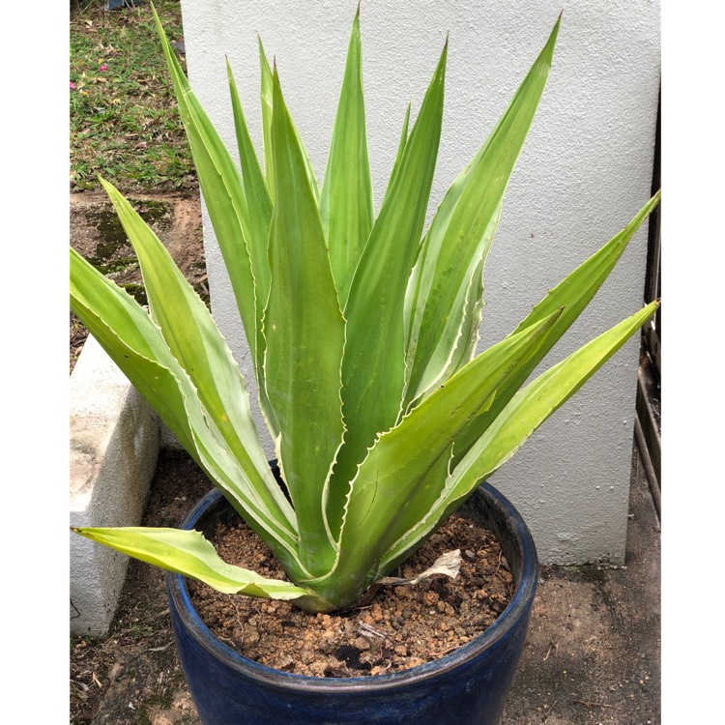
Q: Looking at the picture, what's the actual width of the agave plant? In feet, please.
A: Around 2.2 feet across.
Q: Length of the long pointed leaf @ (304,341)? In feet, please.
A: My estimate is 1.8 feet.
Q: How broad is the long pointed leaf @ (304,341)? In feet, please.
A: About 0.3 feet.
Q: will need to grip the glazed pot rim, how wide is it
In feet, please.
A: I'd say 1.3 feet.
